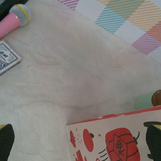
Query: how far from the paper bag located at (x=119, y=139) are the gripper tips right now
[a] 0.093 m
[b] 0.045 m
Result: a
